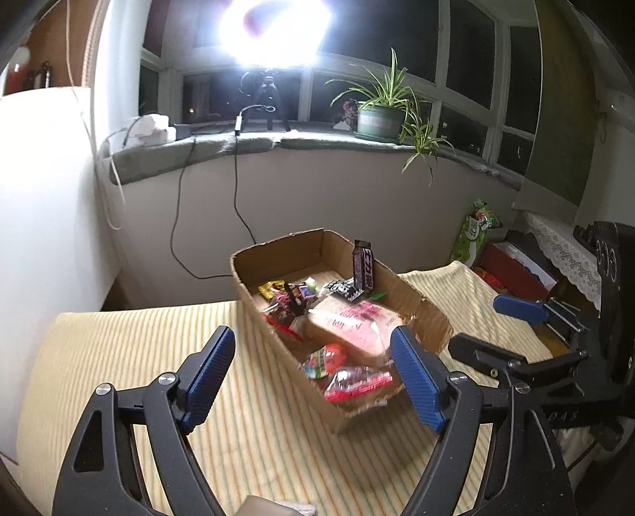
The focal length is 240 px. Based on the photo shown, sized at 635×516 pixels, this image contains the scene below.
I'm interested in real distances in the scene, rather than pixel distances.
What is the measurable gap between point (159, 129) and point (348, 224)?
1.818 ft

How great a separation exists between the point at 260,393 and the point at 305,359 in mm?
64

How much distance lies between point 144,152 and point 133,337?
418 millimetres

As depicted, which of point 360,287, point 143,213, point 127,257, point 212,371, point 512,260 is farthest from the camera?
point 512,260

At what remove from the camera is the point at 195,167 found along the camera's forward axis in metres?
0.473

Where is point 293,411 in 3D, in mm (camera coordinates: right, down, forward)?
(-20, 146, 210)

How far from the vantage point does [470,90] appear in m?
1.144

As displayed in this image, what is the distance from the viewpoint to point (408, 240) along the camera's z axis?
0.775 m

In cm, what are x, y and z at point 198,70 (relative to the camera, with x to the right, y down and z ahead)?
(-56.8, -95.9, 82.4)

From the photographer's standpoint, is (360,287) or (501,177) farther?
(501,177)

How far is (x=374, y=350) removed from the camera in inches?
9.03

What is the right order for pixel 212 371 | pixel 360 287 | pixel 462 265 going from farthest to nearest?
pixel 462 265 → pixel 360 287 → pixel 212 371

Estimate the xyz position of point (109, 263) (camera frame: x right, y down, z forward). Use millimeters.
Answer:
(-538, -1, 478)

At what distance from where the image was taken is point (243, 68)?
0.904 meters

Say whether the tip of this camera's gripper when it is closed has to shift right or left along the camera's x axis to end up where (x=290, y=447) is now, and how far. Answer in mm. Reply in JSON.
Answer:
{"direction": "left", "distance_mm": 21}

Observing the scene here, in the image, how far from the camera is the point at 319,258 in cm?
41.1

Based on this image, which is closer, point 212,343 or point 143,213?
point 212,343

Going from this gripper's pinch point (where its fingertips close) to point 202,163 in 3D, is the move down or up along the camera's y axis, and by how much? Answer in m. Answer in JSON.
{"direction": "up", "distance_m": 0.259}

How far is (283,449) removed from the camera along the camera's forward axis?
174 millimetres

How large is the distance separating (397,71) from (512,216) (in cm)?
85.9

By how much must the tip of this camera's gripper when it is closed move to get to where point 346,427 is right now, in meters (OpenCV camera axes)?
(0.030, 0.112, 0.051)

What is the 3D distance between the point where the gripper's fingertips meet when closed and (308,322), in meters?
0.141

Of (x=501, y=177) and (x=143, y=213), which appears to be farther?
(x=501, y=177)

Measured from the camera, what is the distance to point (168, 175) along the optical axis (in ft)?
1.509

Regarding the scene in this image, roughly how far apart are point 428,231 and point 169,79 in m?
1.352

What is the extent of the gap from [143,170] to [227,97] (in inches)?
33.78

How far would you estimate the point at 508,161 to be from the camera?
141.3cm
